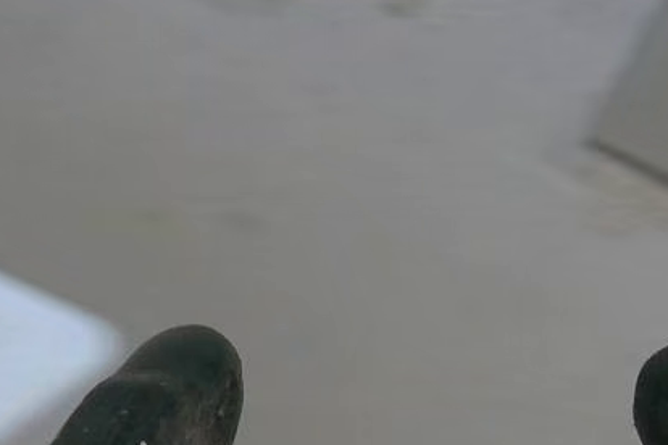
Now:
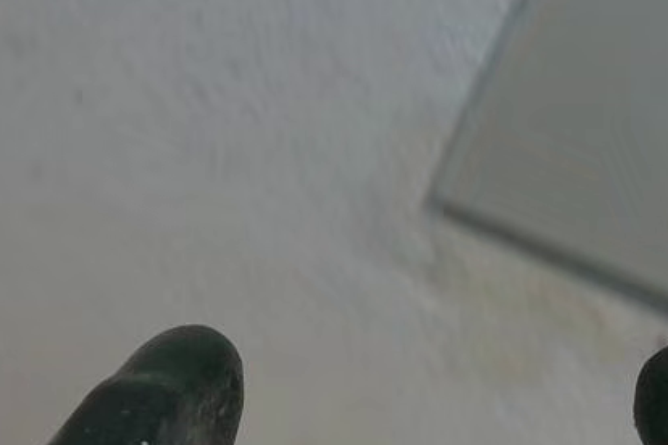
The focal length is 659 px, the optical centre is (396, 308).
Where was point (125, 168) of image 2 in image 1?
[411, 107]
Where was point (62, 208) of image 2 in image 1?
[376, 127]
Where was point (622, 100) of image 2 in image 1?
[650, 81]
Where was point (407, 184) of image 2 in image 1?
[547, 119]
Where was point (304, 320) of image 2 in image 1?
[488, 187]
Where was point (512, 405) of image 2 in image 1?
[590, 236]
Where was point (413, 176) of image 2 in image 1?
[550, 115]
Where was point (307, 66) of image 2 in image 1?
[506, 62]
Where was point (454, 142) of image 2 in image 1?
[571, 99]
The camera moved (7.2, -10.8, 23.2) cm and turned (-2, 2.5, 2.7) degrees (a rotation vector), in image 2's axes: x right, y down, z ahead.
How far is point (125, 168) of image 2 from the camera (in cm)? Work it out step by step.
Same point in image 1: (411, 107)
Lens distortion: small
Corrected for the turn = (411, 107) rotated by (2, -2.5, -2.7) degrees = (372, 82)
Shift in x = 372 − 125 = 247 px
Pixels from centre = 372 − 396 = -24 px
Depth = (focal length × move right − pixels from centre × move ahead) ÷ shift = (659 × 7.2 − (-24) × 23.2) ÷ 247 = (4744.8 − (-556.8)) ÷ 247 = 5301.6 ÷ 247 = 21.5 cm
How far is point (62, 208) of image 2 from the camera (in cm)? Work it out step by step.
Same point in image 1: (376, 127)
Lens distortion: small
Corrected for the turn = (376, 127) rotated by (2, -2.5, -2.7) degrees = (338, 103)
Shift in x = 338 − 62 = 276 px
Pixels from centre = 338 − 396 = -58 px
Depth = (focal length × move right − pixels from centre × move ahead) ÷ shift = (659 × 7.2 − (-58) × 23.2) ÷ 276 = (4744.8 − (-1345.6)) ÷ 276 = 6090.4 ÷ 276 = 22.1 cm
